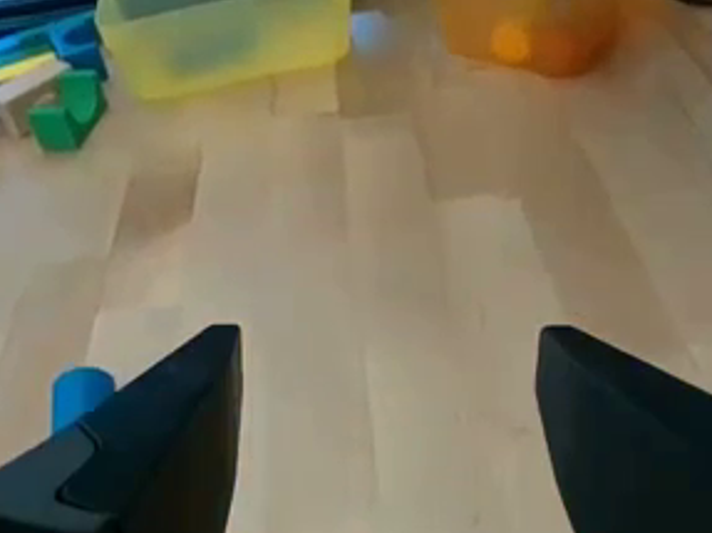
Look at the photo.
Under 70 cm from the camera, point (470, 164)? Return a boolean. True
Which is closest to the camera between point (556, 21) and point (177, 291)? Point (177, 291) is closest.
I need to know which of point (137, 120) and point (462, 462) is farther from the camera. It would be point (137, 120).
